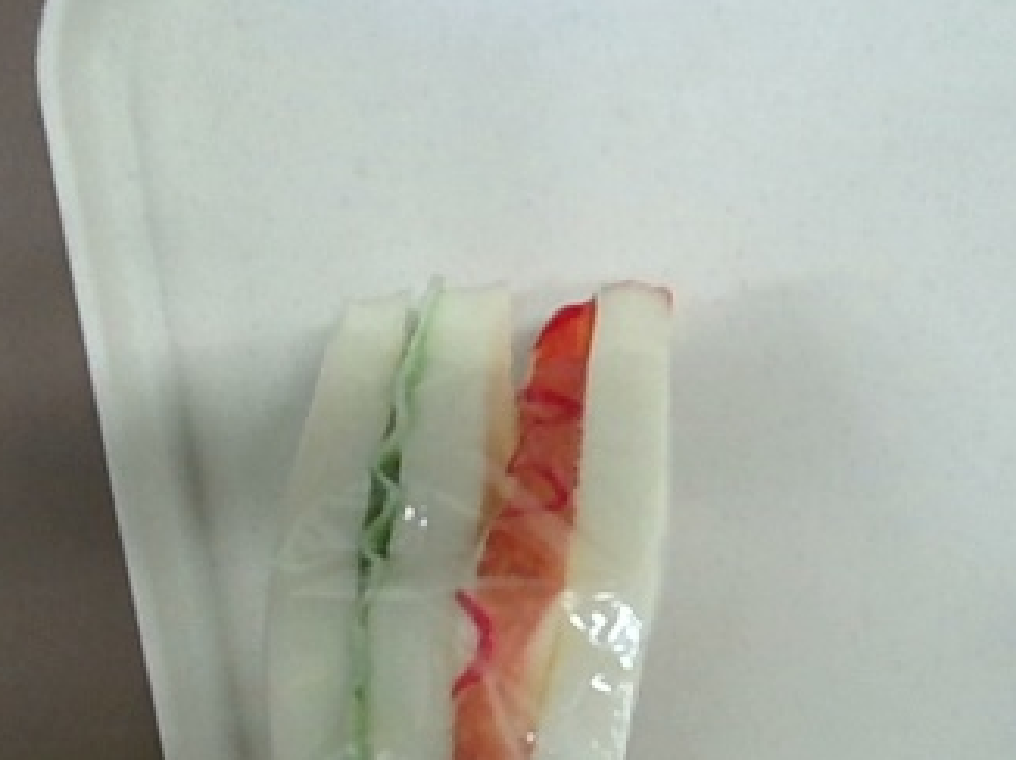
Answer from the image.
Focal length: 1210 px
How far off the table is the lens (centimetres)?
about 21.7 cm

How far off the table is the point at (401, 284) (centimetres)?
about 0.0 cm

